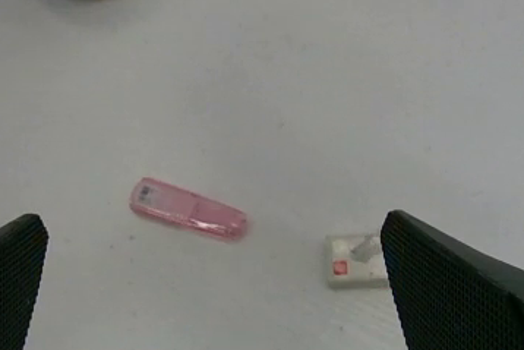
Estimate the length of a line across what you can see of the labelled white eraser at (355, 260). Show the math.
Real size ≈ 3.1 cm
Edges: (354, 234), (357, 286)
Size in the image = sqrt((357 - 354)^2 + (286 - 234)^2) = 52 px
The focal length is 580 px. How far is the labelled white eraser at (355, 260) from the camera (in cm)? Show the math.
Depth = focal length * real size / size in the image = 580 * 3.1 / 52 = 34.6 cm
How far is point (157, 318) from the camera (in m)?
0.38
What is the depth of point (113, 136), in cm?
44.7
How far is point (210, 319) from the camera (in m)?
0.37
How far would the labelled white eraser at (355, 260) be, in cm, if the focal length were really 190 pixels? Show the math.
Depth = focal length * real size / size in the image = 190 * 3.1 / 52 = 11.3 cm
